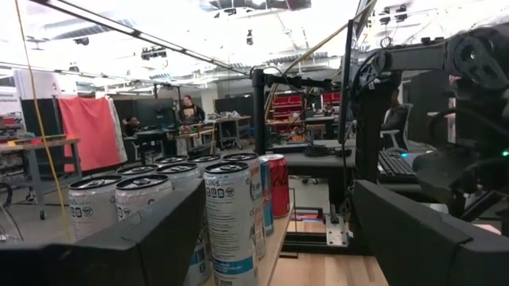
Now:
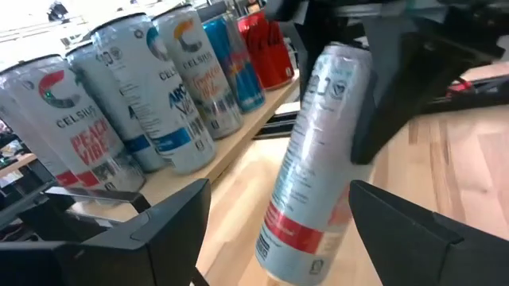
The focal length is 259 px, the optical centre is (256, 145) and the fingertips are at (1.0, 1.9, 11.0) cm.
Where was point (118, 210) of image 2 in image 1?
out of view
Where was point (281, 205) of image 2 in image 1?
out of view
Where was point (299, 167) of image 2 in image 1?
out of view
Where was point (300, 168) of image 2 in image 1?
out of view
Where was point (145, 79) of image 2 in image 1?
[241, 215]
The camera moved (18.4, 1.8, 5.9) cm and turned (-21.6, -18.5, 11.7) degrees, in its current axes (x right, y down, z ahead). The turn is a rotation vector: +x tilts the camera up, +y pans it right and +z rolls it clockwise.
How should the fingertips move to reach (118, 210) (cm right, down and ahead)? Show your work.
In image 1: out of view, so can't triangulate
Estimated depth ≈ 26.3 cm
Right of the camera ≈ -14.3 cm
Down from the camera ≈ 6.7 cm
From the fingertips = (right, down, depth) − fingertips = (-14.3, 6.7, 26.3) − (1.0, 1.9, 11.0) = (-15.3, 4.8, 15.3) cm
Between the fingers? no
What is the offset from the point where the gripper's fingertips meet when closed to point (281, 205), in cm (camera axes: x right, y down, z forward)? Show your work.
In image 1: out of view, so can't triangulate
Estimated depth ≈ 16.5 cm
Right of the camera = (x − centre x) × depth / focal length = (281 − 256) × 16.5 / 259 = 1.6 cm
Down from the camera = (y − centre y) × depth / focal length = (205 − 145) × 16.5 / 259 = 3.8 cm
From the fingertips = (right, down, depth) − fingertips = (1.6, 3.8, 16.5) − (1.0, 1.9, 11.0) = (0.6, 1.9, 5.5) cm
Between the fingers? no
